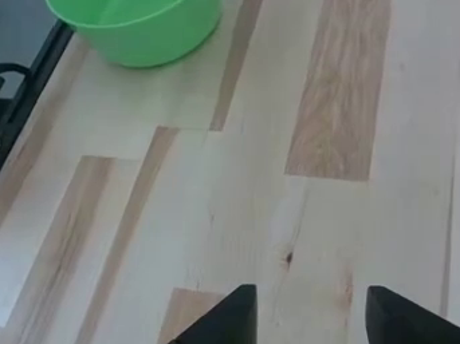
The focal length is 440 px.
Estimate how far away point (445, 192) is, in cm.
22.7
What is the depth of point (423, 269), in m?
0.211
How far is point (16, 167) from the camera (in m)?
0.282
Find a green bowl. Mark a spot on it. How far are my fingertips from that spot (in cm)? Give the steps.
Where the fingertips would meet: at (313, 304), depth: about 10.9 cm
Green bowl: at (144, 22), depth: about 25.7 cm
Ahead = object depth - fingertip depth = 25.7 - 10.9 = 14.8 cm
Right of the fingertips: about -8.5 cm
Down from the fingertips: about -14.1 cm
Straight-line distance = sqrt(ahead^2 + right^2 + down^2) = sqrt(14.8^2 + (-8.5)^2 + (-14.1)^2) = 22.1 cm
